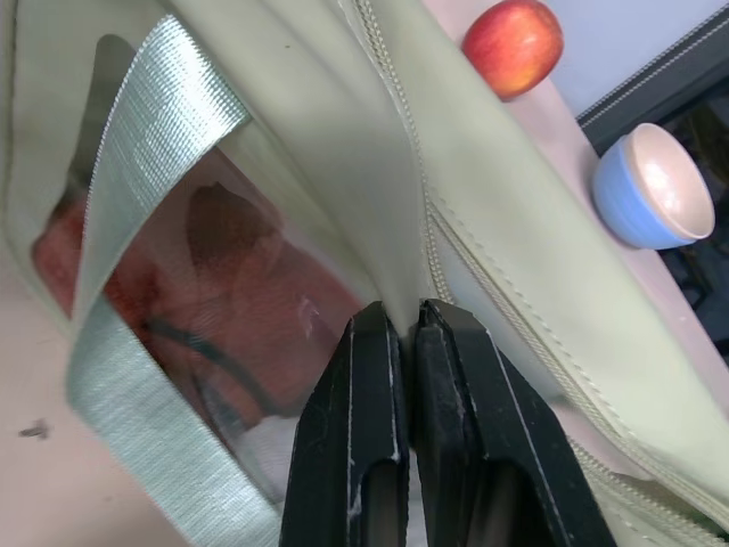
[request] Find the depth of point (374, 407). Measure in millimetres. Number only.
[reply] 64
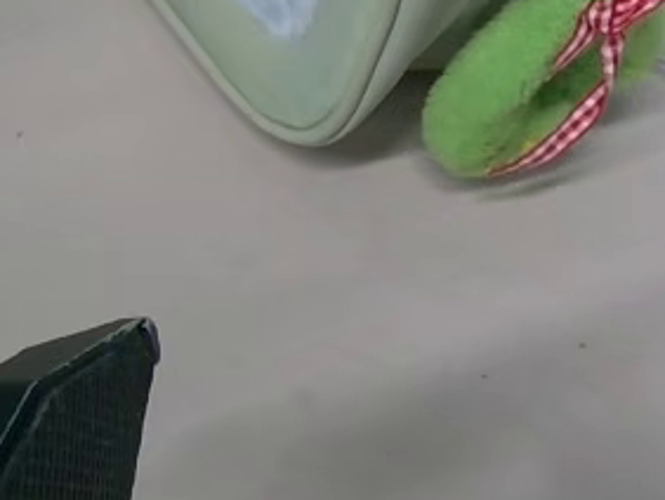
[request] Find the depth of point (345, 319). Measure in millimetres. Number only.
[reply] 221
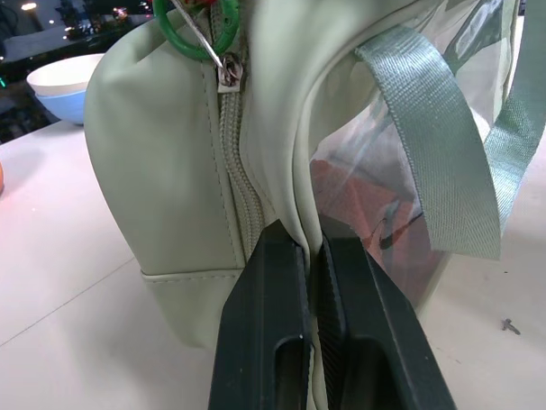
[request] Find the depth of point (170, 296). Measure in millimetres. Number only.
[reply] 135
